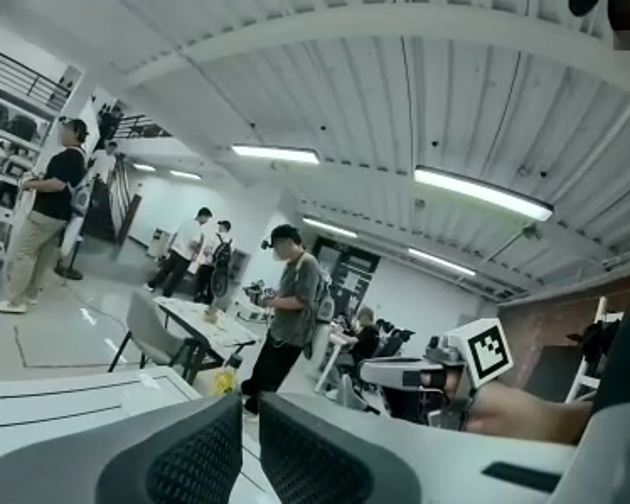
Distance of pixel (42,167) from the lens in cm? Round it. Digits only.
188
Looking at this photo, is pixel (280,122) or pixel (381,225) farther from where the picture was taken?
pixel (381,225)
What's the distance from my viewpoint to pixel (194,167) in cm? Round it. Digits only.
498
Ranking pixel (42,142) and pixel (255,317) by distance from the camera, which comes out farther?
pixel (255,317)
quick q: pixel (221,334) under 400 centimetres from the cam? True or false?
True
